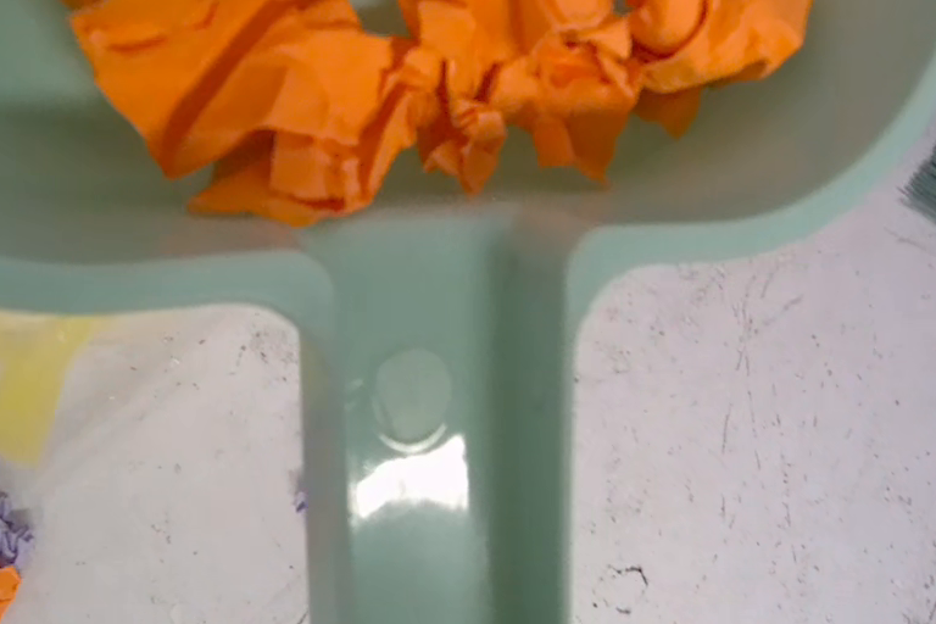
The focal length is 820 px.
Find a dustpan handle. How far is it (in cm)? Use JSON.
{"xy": [435, 356], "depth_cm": 8.5}
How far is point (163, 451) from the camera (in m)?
0.385
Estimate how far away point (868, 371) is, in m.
0.395
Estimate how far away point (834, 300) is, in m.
0.400
